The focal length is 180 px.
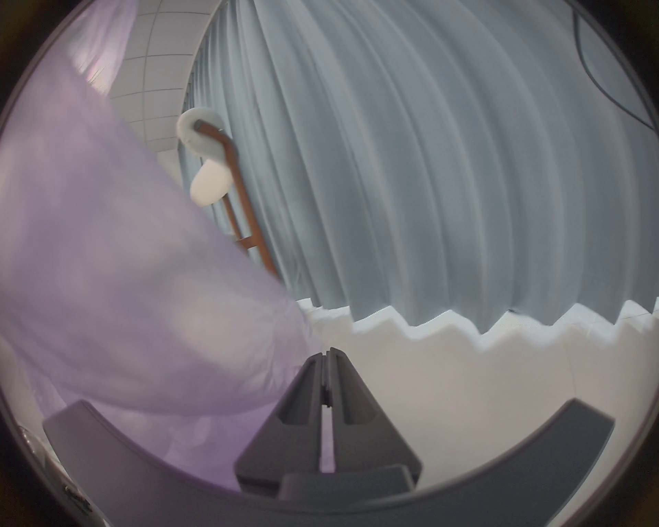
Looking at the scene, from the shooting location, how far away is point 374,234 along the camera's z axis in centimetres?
56.1

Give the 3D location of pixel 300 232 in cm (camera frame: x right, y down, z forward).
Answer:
(-10.8, -12.8, 67.7)

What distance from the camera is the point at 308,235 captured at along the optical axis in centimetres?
66.7

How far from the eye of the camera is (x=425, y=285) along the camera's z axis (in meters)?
0.446

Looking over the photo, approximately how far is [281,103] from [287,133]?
0.463 ft

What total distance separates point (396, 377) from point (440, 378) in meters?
0.100

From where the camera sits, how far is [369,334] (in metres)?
0.545

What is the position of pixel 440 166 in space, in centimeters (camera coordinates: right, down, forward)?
(25.5, -22.4, 32.9)

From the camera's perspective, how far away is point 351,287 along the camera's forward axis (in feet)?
1.916

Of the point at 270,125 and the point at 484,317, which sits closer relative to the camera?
the point at 484,317

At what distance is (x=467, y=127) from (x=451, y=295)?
16.43 inches

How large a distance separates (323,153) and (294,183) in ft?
0.557

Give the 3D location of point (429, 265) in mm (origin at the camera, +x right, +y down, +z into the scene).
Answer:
(271, 0, 437)

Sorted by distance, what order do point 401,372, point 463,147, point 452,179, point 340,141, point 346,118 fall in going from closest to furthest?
point 463,147, point 452,179, point 401,372, point 346,118, point 340,141

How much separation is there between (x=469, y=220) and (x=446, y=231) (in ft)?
0.325

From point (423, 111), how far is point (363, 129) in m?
0.149

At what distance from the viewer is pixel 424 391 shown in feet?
0.943

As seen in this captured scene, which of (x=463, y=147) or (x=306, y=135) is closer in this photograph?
(x=463, y=147)

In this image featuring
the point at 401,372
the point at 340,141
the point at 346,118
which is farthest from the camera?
the point at 340,141

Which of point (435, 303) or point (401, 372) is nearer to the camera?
point (401, 372)

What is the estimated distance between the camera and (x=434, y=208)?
41.0 cm

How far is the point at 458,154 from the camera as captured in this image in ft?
0.839

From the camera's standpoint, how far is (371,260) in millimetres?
582
